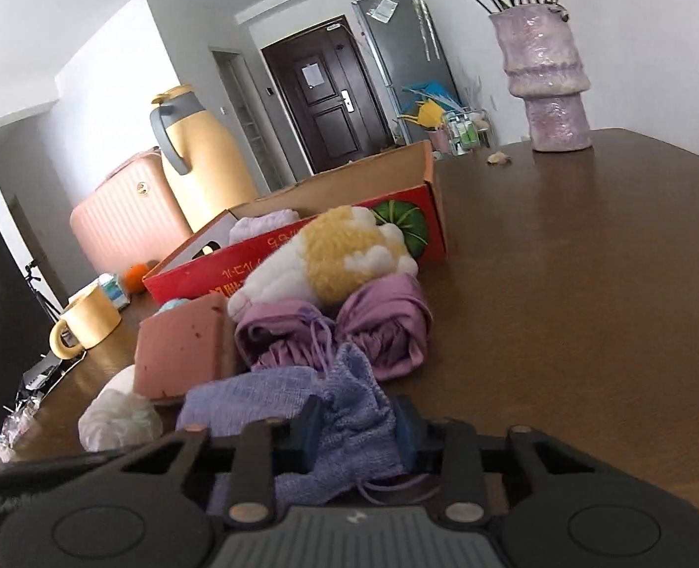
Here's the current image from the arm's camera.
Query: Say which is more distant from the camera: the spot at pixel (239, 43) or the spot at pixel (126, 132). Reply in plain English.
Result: I think the spot at pixel (239, 43).
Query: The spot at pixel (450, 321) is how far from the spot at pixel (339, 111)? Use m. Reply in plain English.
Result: Estimated: 4.82 m.
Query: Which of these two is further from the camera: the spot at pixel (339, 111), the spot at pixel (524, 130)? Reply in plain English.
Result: It would be the spot at pixel (339, 111).
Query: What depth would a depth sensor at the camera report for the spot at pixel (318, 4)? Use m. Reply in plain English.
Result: Roughly 3.73 m from the viewpoint.
